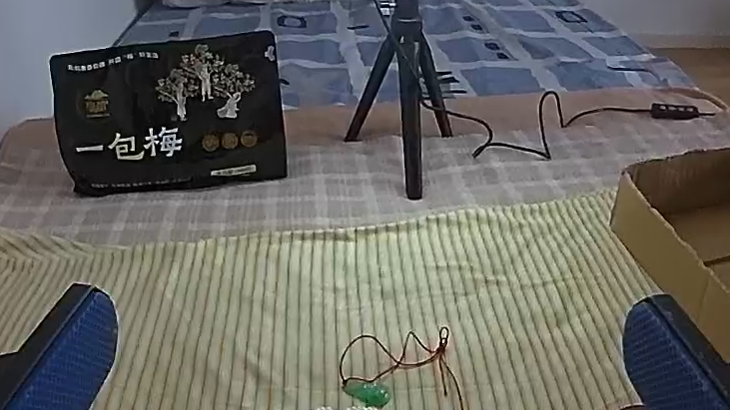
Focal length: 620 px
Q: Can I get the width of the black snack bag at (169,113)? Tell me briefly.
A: About 148 millimetres, judging by the image.
